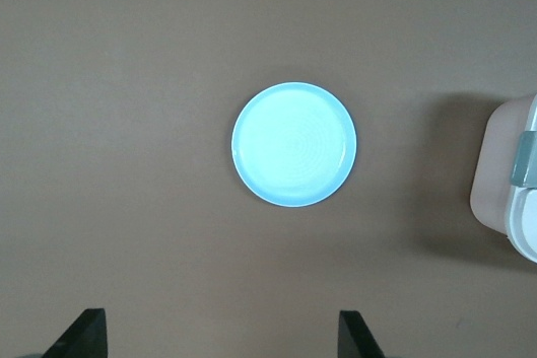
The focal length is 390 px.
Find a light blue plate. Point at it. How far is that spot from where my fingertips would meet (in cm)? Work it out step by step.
Where the fingertips would meet: pixel (222, 332), depth ≈ 16.4 cm
Light blue plate: pixel (294, 134), depth ≈ 60.1 cm
Forward = object depth − fingertip depth = 60.1 − 16.4 = 43.7 cm
Right of the fingertips ≈ 8.4 cm
Down from the fingertips ≈ -13.8 cm
Total distance = √(forward² + right² + down²) = √(43.7² + 8.4² + (-13.8)²) = 46.6 cm
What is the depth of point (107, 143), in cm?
61.2
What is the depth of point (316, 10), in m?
0.589
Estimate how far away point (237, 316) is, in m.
0.634
